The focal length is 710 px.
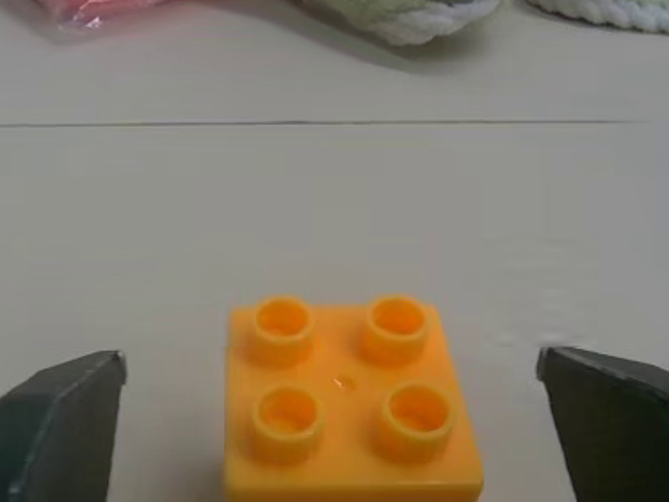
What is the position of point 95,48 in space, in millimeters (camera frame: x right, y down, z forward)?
(-90, -76, 262)

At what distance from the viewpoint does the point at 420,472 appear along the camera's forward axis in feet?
0.290

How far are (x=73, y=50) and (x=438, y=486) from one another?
229 millimetres

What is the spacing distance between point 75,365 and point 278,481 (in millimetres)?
33

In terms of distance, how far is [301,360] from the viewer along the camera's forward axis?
10.2 centimetres

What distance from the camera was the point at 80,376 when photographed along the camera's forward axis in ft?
0.273

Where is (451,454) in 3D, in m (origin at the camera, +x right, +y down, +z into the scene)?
(0.015, 0.027, 0.091)

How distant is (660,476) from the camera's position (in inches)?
2.90

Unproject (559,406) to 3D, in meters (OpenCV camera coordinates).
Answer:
(0.032, 0.022, 0.102)

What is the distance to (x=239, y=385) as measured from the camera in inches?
3.84

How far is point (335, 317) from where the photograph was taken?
4.34 inches

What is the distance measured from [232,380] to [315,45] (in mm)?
206

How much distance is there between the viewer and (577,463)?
9.5 centimetres

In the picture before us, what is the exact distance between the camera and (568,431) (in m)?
0.099

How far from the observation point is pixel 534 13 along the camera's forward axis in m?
0.327

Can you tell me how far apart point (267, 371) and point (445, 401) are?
0.99 inches
